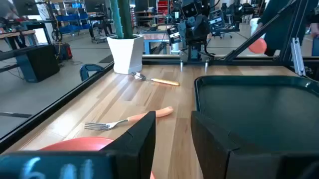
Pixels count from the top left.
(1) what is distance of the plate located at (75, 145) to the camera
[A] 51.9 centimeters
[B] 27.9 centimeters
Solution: B
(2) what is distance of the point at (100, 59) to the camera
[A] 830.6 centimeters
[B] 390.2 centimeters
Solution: B
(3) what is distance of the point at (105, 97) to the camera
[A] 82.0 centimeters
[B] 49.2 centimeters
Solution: B
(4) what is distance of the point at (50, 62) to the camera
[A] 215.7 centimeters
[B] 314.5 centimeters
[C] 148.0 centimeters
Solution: B
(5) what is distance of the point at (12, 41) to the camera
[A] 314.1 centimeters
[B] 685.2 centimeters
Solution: A
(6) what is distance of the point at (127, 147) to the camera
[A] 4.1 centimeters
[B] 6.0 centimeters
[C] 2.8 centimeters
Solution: B
